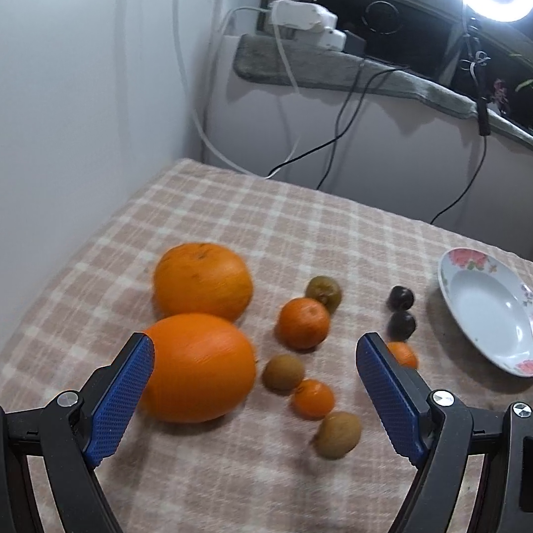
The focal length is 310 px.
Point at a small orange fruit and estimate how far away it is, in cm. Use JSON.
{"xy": [304, 322], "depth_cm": 21.0}
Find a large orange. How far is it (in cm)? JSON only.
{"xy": [205, 362], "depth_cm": 14.7}
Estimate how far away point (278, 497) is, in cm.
13.5
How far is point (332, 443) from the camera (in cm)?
15.0
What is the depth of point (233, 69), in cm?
44.2
